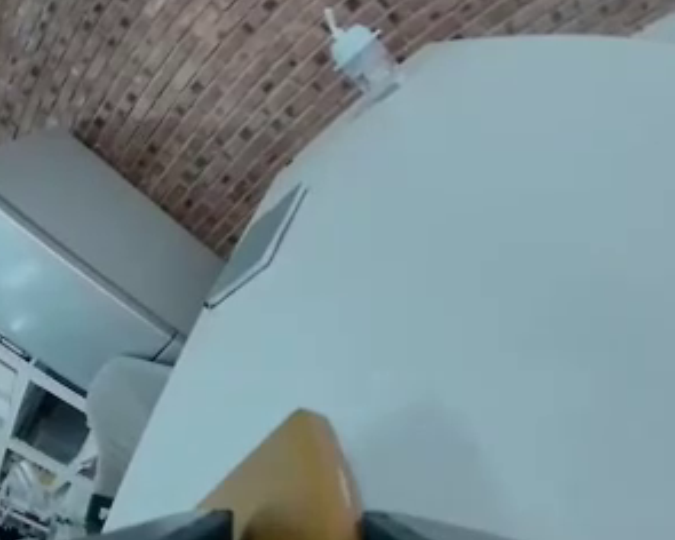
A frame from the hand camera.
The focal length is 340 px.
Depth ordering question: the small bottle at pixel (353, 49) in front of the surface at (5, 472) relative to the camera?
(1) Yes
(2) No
1
